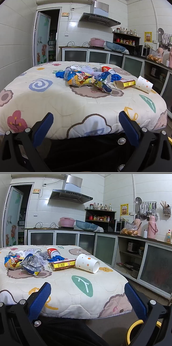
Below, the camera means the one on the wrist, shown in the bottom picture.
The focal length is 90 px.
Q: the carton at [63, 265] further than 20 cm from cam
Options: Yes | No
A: Yes
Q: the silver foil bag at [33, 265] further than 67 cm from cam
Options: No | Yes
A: No
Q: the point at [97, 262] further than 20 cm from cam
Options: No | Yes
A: Yes
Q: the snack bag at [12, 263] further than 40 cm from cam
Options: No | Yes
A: No
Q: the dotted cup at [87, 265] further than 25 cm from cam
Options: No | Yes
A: Yes
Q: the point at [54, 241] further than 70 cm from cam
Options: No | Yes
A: Yes
